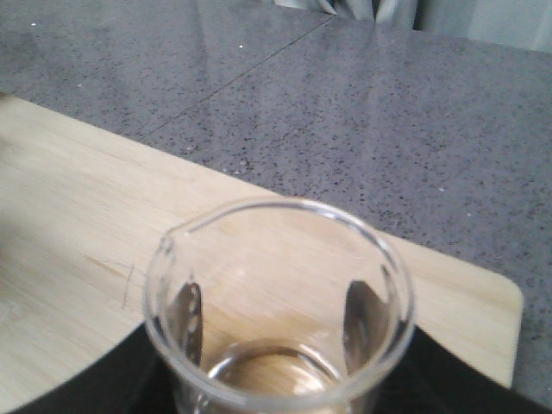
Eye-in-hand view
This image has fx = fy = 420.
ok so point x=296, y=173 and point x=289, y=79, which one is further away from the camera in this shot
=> point x=289, y=79
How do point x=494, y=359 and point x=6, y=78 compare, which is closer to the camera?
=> point x=494, y=359
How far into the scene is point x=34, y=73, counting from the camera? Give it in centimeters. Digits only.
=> 34.0
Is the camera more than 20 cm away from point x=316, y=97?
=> yes
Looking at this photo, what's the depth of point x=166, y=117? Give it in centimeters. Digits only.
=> 28.7
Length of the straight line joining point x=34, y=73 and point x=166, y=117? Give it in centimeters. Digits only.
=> 13.8
